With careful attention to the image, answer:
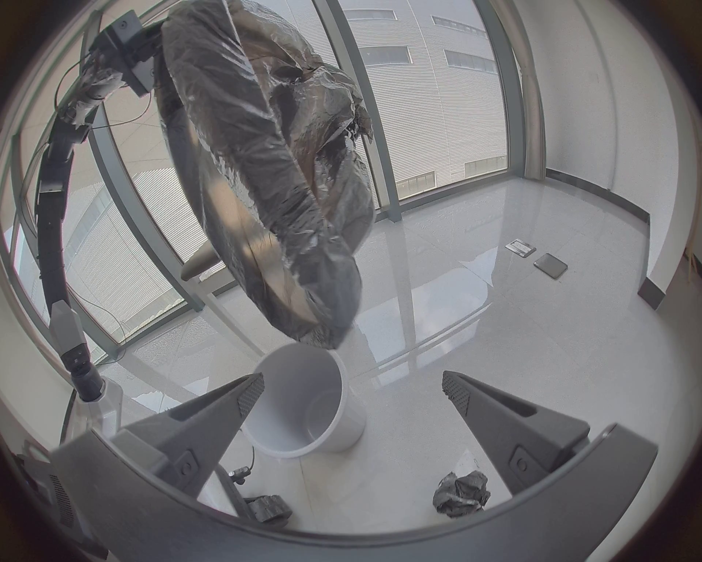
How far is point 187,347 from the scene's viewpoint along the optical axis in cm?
85.2

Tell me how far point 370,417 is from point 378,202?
4.150 ft

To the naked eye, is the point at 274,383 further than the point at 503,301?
No

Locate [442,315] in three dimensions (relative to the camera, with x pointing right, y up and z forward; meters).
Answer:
(0.311, -0.112, 0.598)

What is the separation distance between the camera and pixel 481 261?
71.5 cm

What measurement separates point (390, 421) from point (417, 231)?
94.7cm

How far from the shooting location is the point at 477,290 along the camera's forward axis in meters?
0.619

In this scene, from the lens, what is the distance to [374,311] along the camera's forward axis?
0.705 metres

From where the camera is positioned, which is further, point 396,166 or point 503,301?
point 396,166

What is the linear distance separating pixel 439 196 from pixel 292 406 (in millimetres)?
1557

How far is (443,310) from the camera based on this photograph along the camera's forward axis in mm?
610

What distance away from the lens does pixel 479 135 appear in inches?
45.60

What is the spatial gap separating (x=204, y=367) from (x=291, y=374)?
0.643 meters

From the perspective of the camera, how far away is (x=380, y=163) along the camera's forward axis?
1015mm

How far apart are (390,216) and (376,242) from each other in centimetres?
27.6

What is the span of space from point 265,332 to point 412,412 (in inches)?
26.19

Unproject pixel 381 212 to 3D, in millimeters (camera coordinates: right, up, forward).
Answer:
(214, 477, 1241)

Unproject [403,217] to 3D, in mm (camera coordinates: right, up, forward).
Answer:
(364, 441, 1228)

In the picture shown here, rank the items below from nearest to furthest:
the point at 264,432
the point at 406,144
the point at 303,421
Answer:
the point at 264,432 → the point at 303,421 → the point at 406,144

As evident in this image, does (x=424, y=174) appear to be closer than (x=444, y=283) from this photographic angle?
No

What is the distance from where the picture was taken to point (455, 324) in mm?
554

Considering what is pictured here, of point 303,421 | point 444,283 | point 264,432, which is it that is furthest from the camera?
point 444,283

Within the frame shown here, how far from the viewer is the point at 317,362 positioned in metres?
0.410
